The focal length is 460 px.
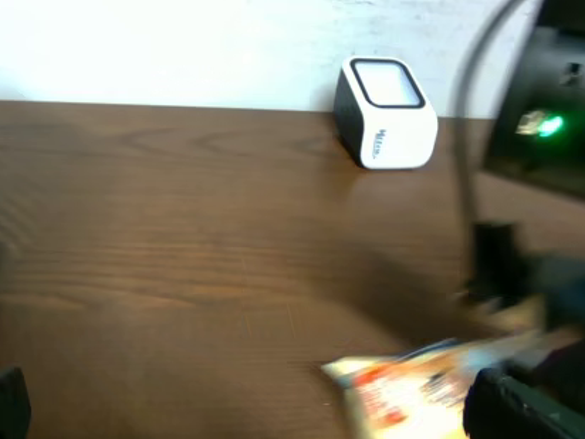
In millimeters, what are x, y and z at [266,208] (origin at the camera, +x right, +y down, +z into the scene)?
(-25, -10, 423)

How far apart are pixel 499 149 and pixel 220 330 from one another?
0.675 feet

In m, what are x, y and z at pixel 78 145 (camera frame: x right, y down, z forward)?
(-0.221, -0.077, 0.458)

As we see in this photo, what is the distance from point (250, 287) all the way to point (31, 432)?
165 mm

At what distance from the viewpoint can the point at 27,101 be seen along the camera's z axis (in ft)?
1.711

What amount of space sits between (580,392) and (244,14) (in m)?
0.491

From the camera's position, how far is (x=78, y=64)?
1.694 feet

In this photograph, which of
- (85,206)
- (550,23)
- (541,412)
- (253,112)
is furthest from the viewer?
(253,112)

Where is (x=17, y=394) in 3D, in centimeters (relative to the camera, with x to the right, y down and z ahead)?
(-5.9, 3.8, 9.2)

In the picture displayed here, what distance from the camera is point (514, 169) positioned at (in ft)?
0.513

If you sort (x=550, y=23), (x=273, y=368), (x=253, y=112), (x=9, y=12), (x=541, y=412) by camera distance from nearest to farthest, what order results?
(x=541, y=412), (x=550, y=23), (x=273, y=368), (x=9, y=12), (x=253, y=112)

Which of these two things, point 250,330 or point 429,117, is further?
point 429,117

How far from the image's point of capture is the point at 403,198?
1.569 feet

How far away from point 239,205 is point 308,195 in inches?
2.85

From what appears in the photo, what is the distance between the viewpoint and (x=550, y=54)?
141 mm

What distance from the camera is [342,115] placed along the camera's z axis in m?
0.545

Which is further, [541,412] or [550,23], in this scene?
[550,23]

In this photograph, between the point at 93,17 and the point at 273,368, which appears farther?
the point at 93,17

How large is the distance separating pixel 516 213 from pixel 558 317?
0.307 m

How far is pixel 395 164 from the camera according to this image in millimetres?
504

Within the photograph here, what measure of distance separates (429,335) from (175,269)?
188mm

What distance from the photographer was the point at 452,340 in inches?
13.02

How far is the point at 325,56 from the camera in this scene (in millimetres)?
581
